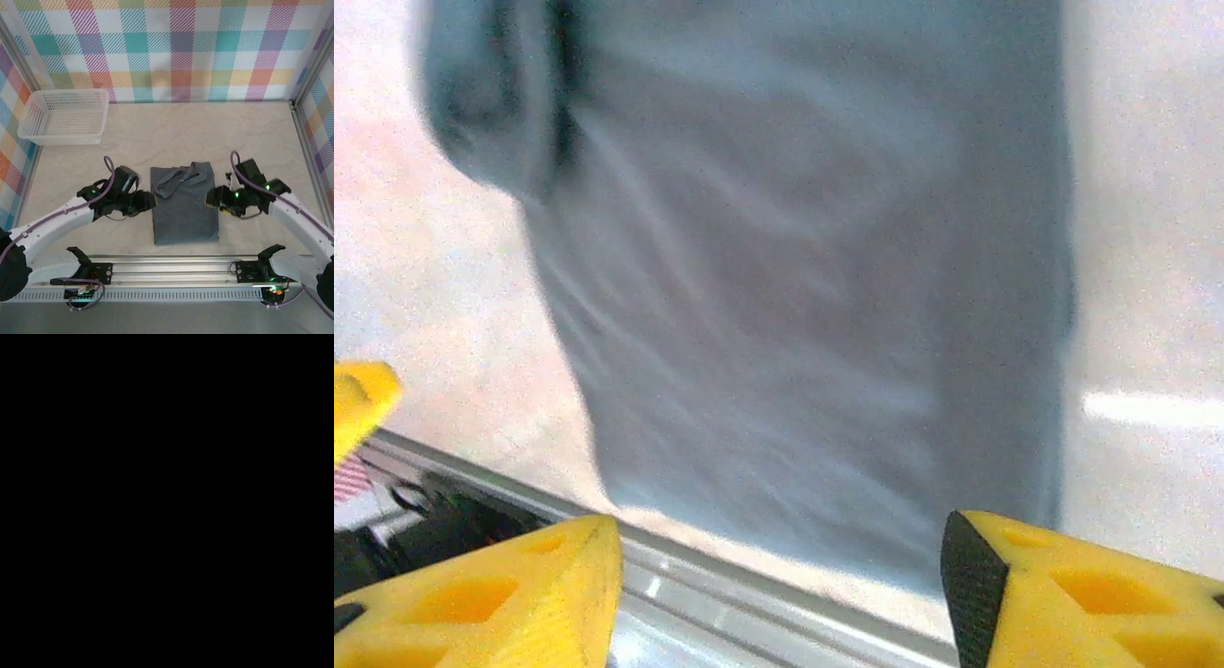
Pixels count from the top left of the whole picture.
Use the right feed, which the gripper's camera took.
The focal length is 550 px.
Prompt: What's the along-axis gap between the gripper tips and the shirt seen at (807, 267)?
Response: I'd say 4.0 in.

